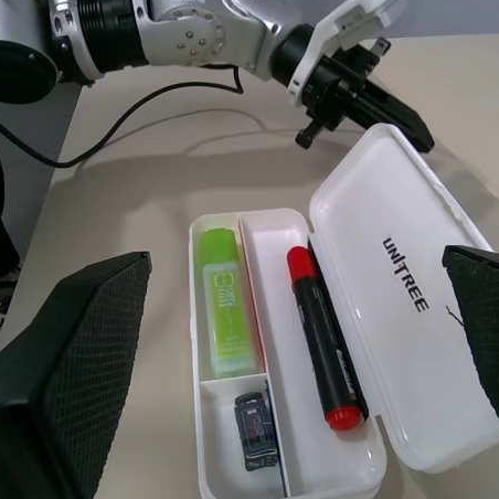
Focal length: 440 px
Q: Were the wrist camera rolled upside down about its lens axis, would the red marker at (321, 335) show up to the left or right of the lime-green marker at (224, 309)?
A: Left.
Q: If the red marker at (321, 335) and the lime-green marker at (224, 309) were packed into a tray keeping their left-to-right order from the photo, which end would the lime-green marker at (224, 309) go in, left or right?
A: Left.
